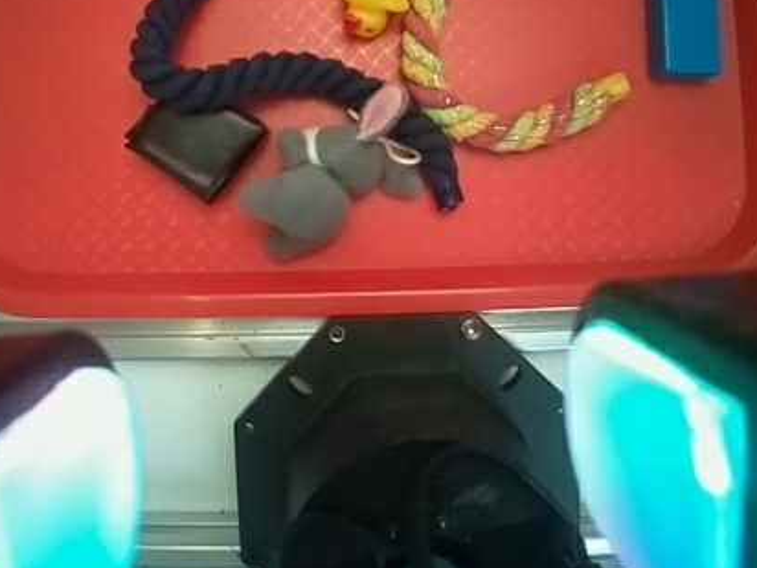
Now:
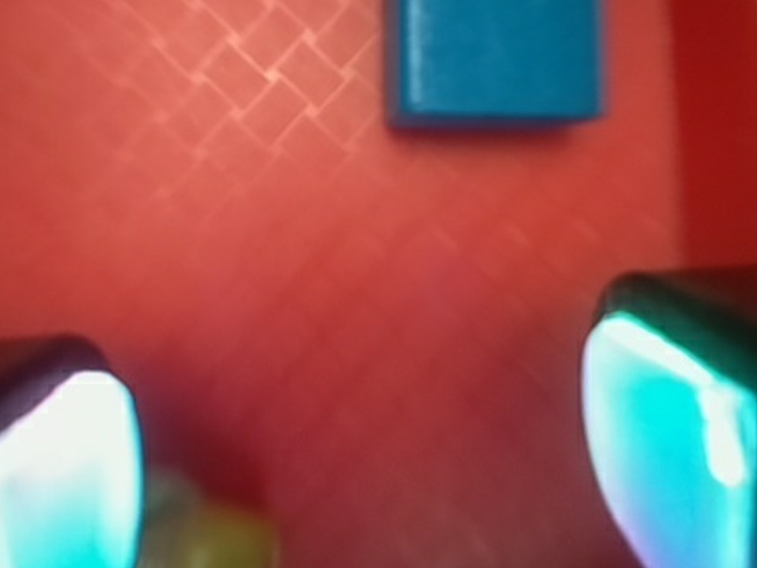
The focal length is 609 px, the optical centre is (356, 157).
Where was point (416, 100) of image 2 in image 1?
[667, 67]
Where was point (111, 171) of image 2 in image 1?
[562, 92]
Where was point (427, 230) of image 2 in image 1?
[661, 114]
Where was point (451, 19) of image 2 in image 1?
[678, 46]
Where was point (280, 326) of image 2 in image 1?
[615, 143]
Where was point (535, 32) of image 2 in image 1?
[703, 50]
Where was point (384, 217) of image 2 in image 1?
[648, 109]
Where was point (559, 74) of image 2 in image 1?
[710, 63]
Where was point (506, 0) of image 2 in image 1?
[694, 40]
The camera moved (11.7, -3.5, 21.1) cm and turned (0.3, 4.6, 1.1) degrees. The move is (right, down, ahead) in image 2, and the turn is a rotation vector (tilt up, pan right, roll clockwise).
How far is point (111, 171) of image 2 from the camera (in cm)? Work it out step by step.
Match in image 1: (562, 92)
Lens distortion: small
With the camera's turn undone = (562, 92) rotated by (-0.3, -4.6, -1.1) degrees = (508, 93)
Shift in x = 508 - 111 = 397 px
Pixels from centre = 508 - 356 = 152 px
Depth = (focal length * move right - pixels from centre * move ahead) / shift = (609 * 11.7 - 152 * 21.1) / 397 = (7125.3 - 3207.2) / 397 = 3918.1 / 397 = 9.9 cm
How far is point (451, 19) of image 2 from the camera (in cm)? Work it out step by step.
Match in image 1: (678, 46)
Lens distortion: too large to triangulate
Depth: about 8.7 cm
